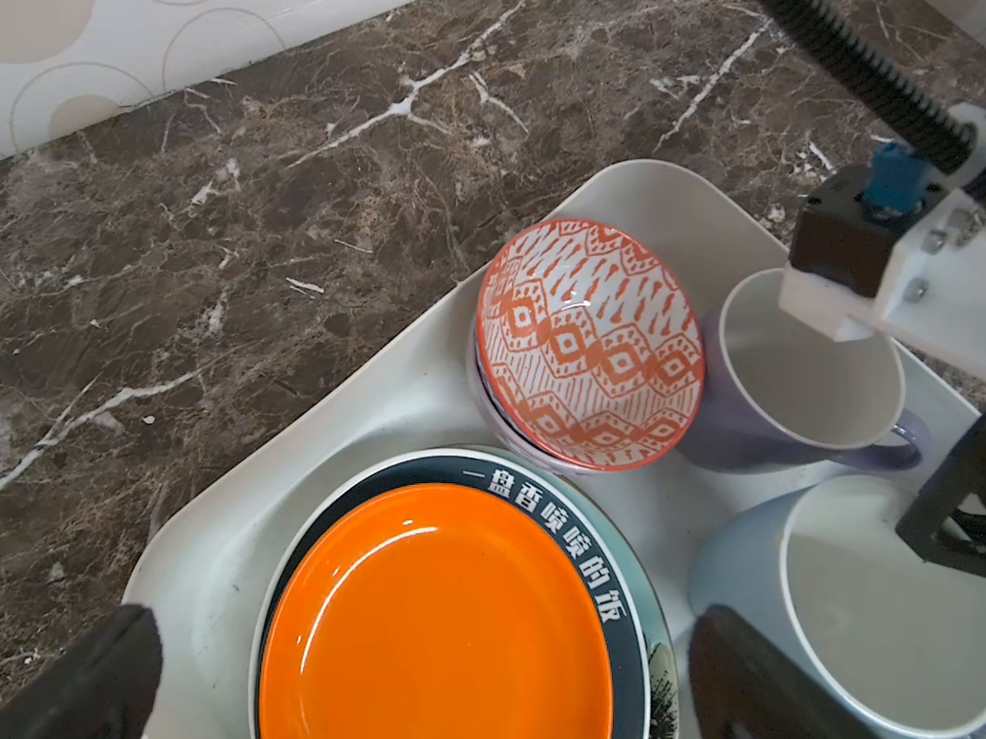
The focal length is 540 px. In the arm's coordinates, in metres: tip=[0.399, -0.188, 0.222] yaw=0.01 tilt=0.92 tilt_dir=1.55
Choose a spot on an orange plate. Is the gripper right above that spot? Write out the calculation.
Orange plate: at (436, 648)
Going straight down, the gripper lands at: (404, 624)
Error right in the image ~ 0.015 m
Error up in the image ~ -0.009 m
Image right, in the arm's axes = (cos(yaw), sin(yaw)) = (cos(0.01), sin(0.01)) = (1.000, 0.010)
Image up, in the arm's axes = (-sin(yaw), cos(yaw)) = (-0.010, 1.000)
Move = error right * image right + error up * image up = 0.015 * (1.000, 0.010) + (-0.009) * (-0.010, 1.000) = (0.015, -0.009) m
Target = tip + move = (0.399, -0.188) + (0.015, -0.009) = (0.414, -0.197) m
Distance to move = sqrt(0.015**2 + (-0.009)**2) = 0.017 m
Lined up (within 0.02 m)? 0.017 < 0.02, so yes
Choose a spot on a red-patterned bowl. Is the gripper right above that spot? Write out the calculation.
Red-patterned bowl: at (586, 338)
Going straight down, the gripper lands at: (404, 624)
Error right in the image ~ 0.102 m
Error up in the image ~ 0.133 m
Image right, in the arm's axes = (cos(yaw), sin(yaw)) = (cos(0.01), sin(0.01)) = (1.000, 0.010)
Image up, in the arm's axes = (-sin(yaw), cos(yaw)) = (-0.010, 1.000)
Move = error right * image right + error up * image up = 0.102 * (1.000, 0.010) + 0.133 * (-0.010, 1.000) = (0.101, 0.134) m
Target = tip + move = (0.399, -0.188) + (0.101, 0.134) = (0.500, -0.054) m
Distance to move = sqrt(0.101**2 + 0.134**2) = 0.168 m
Lined up (within 0.02 m)? 0.168 >= 0.02, so no
